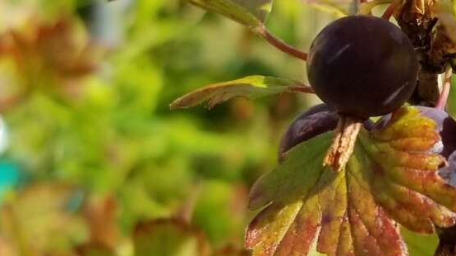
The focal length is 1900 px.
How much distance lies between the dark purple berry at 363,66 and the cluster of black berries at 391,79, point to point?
0.3 cm
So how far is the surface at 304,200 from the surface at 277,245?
0.5 cm
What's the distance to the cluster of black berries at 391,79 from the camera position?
18.6 cm
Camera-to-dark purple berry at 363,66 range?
18.5 cm
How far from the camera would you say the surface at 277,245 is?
18.8 cm
